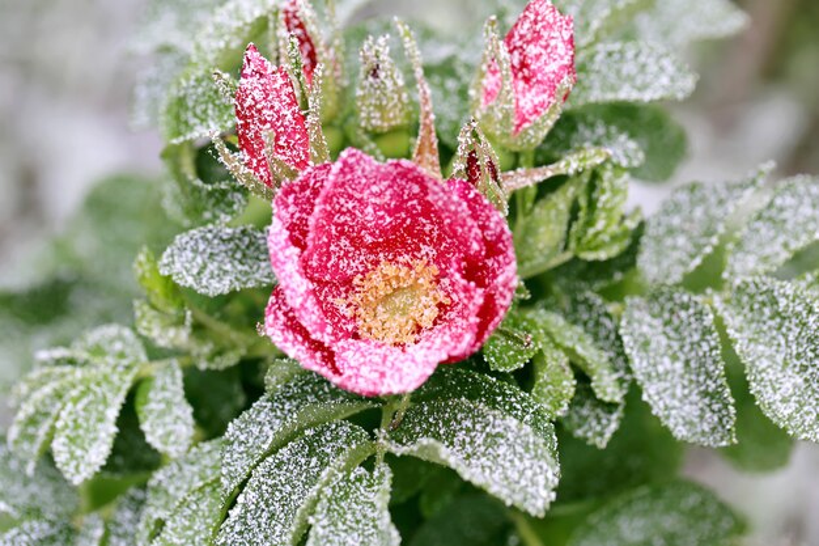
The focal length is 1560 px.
Q: What's the camera's distance to the pink rose flower at (383,273)?
[A] 70 cm
[B] 39 cm
[C] 230 cm
[D] 127 cm
A: B
Q: What's the z-distance of the flower center at (397,301) from the camera?
[A] 38 cm
[B] 22 cm
A: A
Q: i need the depth for the small leaflet at (482,449)
[A] 37 cm
[B] 10 cm
[C] 19 cm
[D] 70 cm
A: A
Q: So how far away from us is the point at (98,393) in this picture?
[A] 43 cm
[B] 70 cm
[C] 184 cm
[D] 114 cm
A: A
Q: What's the camera's distance to the point at (291,321)?
[A] 58 cm
[B] 36 cm
[C] 23 cm
[D] 92 cm
A: B
Q: From where this photo was taken, how far away is the point at (814,382)?
[A] 40 cm
[B] 75 cm
[C] 142 cm
[D] 267 cm
A: A
